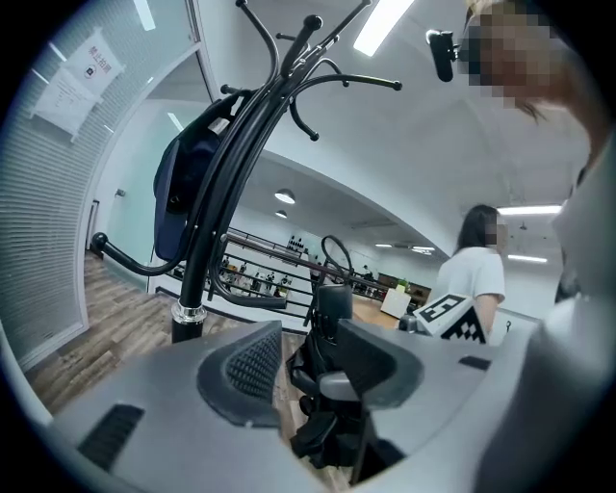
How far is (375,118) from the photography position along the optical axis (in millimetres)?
1743

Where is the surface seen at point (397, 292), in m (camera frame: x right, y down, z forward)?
(0.908, 0.476, 1.327)

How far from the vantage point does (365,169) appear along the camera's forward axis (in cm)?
194.2

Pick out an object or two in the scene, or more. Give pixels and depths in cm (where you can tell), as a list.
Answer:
- dark blue bag (188, 184): 16.9 cm
- bare hook (362, 79)

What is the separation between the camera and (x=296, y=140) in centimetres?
167.4

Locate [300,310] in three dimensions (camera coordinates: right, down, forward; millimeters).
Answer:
(-133, 1006, 2147)

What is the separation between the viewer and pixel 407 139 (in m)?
1.90

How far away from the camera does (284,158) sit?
1.69 metres

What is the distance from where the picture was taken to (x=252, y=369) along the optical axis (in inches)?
2.62

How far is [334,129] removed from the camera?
1.74 meters

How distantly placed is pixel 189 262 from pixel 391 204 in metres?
2.57

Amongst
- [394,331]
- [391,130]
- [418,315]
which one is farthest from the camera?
[391,130]

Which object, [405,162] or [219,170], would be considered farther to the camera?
[405,162]

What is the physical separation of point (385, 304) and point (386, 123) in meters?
2.71

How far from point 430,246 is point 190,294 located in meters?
3.84

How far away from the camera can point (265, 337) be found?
0.08m

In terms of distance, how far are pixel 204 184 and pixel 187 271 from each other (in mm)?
117

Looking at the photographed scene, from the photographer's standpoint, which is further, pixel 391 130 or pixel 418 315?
pixel 391 130
